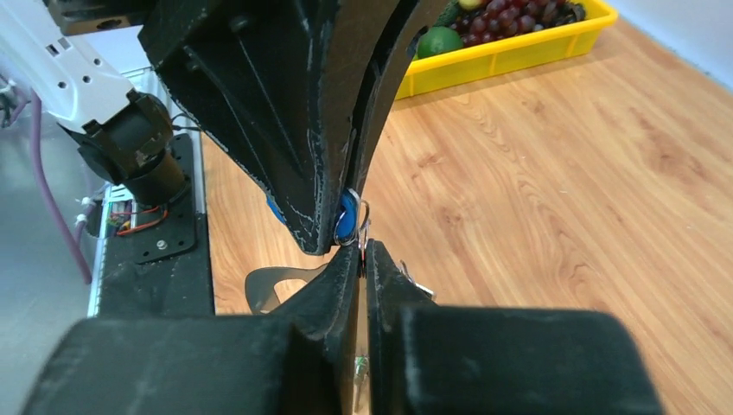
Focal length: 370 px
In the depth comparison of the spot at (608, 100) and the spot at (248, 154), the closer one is the spot at (248, 154).
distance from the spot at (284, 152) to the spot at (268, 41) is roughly 1.2 inches
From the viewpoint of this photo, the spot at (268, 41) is 3.5 inches away.
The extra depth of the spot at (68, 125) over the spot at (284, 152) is 8.9 inches.
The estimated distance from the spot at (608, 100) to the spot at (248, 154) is 21.9 inches.
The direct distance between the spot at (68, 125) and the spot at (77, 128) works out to 0.5 inches.
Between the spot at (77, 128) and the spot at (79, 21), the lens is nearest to the spot at (79, 21).
